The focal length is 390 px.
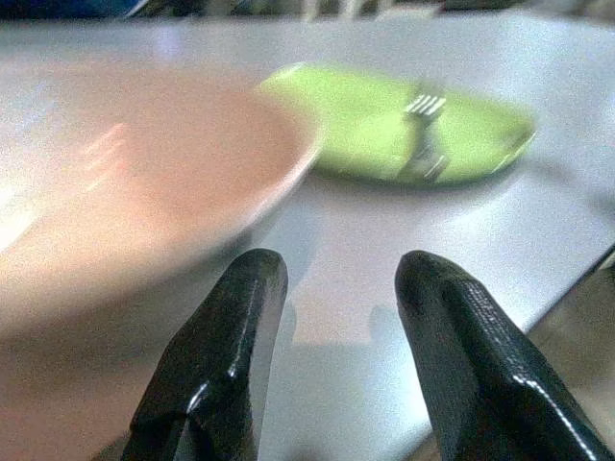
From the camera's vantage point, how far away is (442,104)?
0.317 m

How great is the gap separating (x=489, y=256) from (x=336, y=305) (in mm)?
78

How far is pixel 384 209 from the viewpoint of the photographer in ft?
0.642

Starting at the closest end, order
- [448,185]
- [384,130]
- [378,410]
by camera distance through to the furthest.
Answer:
[378,410] → [448,185] → [384,130]

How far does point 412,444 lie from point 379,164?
152 mm

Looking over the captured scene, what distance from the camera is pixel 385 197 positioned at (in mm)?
204

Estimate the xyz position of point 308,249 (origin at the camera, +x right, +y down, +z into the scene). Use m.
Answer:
(0.000, 0.008, 0.166)

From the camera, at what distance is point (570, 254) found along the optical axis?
0.176 m

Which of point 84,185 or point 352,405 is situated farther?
point 84,185

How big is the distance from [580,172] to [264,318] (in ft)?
0.833

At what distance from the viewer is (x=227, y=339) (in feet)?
0.208

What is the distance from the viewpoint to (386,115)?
11.52 inches

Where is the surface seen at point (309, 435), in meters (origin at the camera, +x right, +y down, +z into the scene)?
(0.000, 0.056, 0.105)

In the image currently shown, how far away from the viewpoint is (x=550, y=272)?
0.544ft

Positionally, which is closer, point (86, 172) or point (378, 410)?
point (378, 410)

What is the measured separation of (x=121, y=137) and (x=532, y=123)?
276mm

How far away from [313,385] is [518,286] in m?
0.097

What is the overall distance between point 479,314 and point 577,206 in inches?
7.45

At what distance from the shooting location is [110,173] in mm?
180

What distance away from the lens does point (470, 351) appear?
2.46 inches

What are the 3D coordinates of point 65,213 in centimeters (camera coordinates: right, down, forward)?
(-10.6, -0.7, 16.8)

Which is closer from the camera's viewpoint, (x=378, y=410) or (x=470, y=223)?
(x=378, y=410)

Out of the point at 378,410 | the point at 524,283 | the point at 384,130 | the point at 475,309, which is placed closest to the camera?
the point at 475,309
